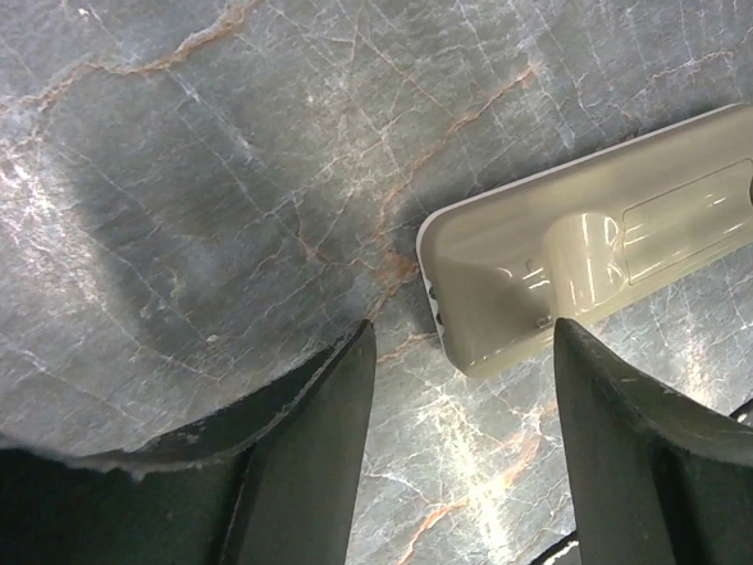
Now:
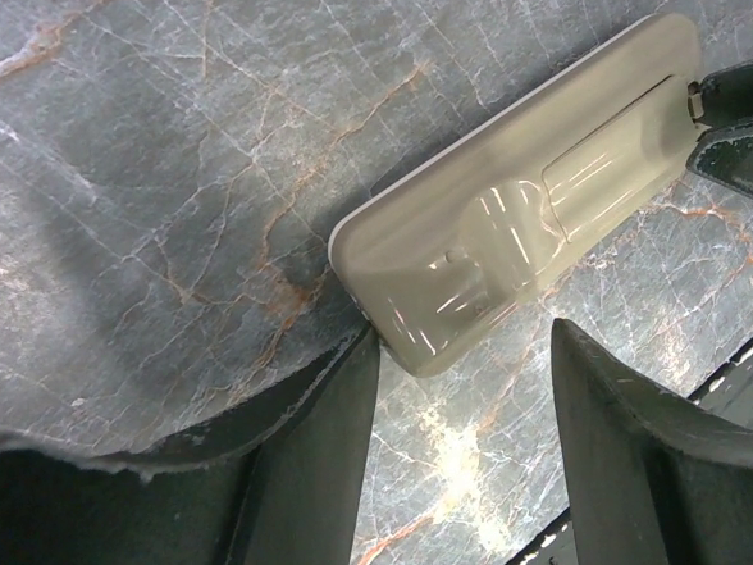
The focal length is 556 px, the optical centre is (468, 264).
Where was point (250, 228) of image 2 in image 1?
[371, 199]
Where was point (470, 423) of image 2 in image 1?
[536, 405]
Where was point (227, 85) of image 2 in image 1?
[369, 68]
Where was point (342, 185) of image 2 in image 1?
[453, 168]
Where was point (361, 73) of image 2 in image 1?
[482, 68]
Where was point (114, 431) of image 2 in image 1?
[237, 368]
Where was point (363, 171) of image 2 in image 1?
[472, 157]
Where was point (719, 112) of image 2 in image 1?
moved
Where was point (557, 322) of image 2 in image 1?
moved
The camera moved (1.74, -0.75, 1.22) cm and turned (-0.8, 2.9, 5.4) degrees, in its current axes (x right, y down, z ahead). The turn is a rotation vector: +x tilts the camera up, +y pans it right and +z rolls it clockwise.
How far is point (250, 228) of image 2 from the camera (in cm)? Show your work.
Same point in image 1: (371, 199)
Lens distortion: small
With the camera's turn undone = (371, 199) rotated by (0.8, -2.9, -5.4) degrees = (335, 201)
Parallax in x = 335 − 250 = 85 px
Pixels from centre = 335 − 468 = -133 px
Depth = (focal length × move right − pixels from centre × move ahead) ÷ parallax = (556 × 1.74 − (-133) × 1.22) ÷ 85 = (967.44 − (-162.26)) ÷ 85 = 1129.7 ÷ 85 = 13.3 cm
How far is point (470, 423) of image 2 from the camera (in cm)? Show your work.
Same point in image 1: (536, 405)
Lens distortion: small
With the camera's turn undone = (536, 405) rotated by (0.8, -2.9, -5.4) degrees = (520, 390)
Parallax in x = 520 − 470 = 50 px
Pixels from centre = 520 − 468 = 52 px
Depth = (focal length × move right − pixels from centre × move ahead) ÷ parallax = (556 × 1.74 − 52 × 1.22) ÷ 50 = (967.44 − 63.44) ÷ 50 = 904 ÷ 50 = 18.1 cm
